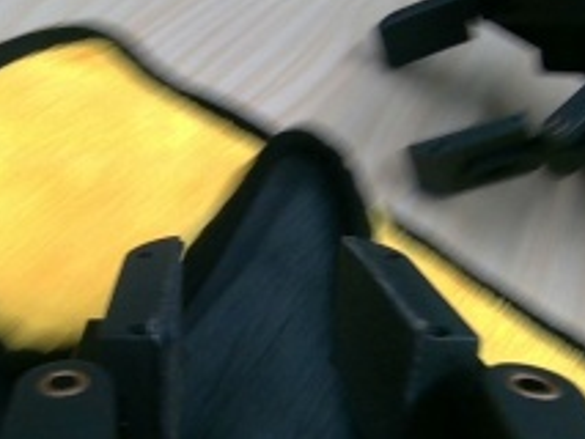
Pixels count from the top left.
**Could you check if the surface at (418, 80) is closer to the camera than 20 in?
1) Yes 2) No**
1

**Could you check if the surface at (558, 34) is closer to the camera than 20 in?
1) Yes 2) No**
1

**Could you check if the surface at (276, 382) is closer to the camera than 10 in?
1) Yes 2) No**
1

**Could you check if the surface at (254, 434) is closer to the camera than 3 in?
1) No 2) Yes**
1

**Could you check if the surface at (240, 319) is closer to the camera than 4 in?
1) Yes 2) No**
2

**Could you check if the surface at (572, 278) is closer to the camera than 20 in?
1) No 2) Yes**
2

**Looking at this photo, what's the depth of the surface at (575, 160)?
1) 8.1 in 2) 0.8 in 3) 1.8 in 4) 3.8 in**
1

